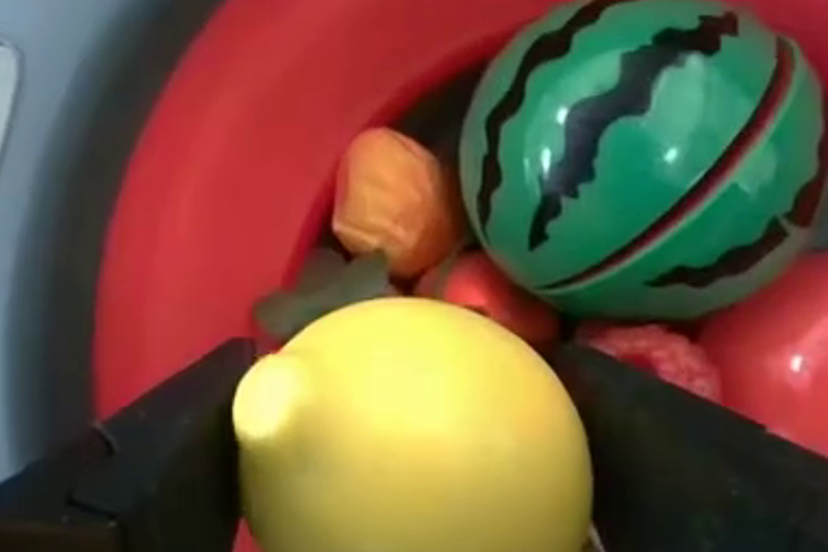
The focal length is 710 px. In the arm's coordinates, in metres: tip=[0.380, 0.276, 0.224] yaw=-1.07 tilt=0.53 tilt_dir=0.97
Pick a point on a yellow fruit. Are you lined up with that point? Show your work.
Yellow fruit: pixel (409, 429)
Where the gripper would land: (410, 370)
Gap right in the image ≈ 0.005 m
Gap up in the image ≈ -0.004 m
Image right, in the arm's axes = (cos(yaw), sin(yaw)) = (cos(-1.07), sin(-1.07)) = (0.480, -0.877)
Image up, in the arm's axes = (-sin(yaw), cos(yaw)) = (0.877, 0.480)
Move = gap right * image right + gap up * image up = 0.005 * (0.480, -0.877) + (-0.004) * (0.877, 0.480) = (-0.001, -0.006) m
Target = tip + move = (0.380, 0.276) + (-0.001, -0.006) = (0.379, 0.270) m
Length of the move = sqrt((-0.001)^2 + (-0.006)^2) = 0.006 m
Lined up (within 0.02 m)? 0.006 < 0.02, so yes
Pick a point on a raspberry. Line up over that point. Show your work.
Raspberry: pixel (650, 348)
Where the gripper would land: (410, 370)
Gap right in the image ≈ 0.036 m
Gap up in the image ≈ 0.004 m
Image right, in the arm's axes = (cos(yaw), sin(yaw)) = (cos(-1.07), sin(-1.07)) = (0.480, -0.877)
Image up, in the arm's axes = (-sin(yaw), cos(yaw)) = (0.877, 0.480)
Move = gap right * image right + gap up * image up = 0.036 * (0.480, -0.877) + 0.004 * (0.877, 0.480) = (0.021, -0.030) m
Target = tip + move = (0.380, 0.276) + (0.021, -0.030) = (0.401, 0.246) m
Length of the move = sqrt(0.021^2 + (-0.030)^2) = 0.037 m
Already lined up (within 0.02 m)? 0.037 >= 0.02, so no
